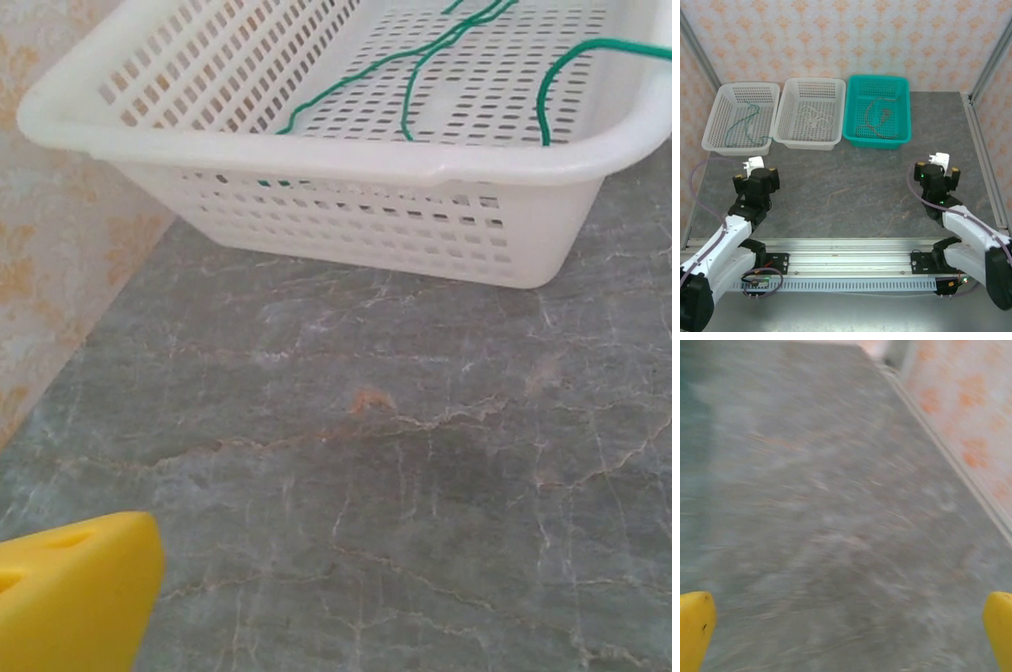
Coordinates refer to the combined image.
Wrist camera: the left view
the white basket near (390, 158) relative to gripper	Left 0.01 metres, then up 0.05 metres, then forward 0.10 metres
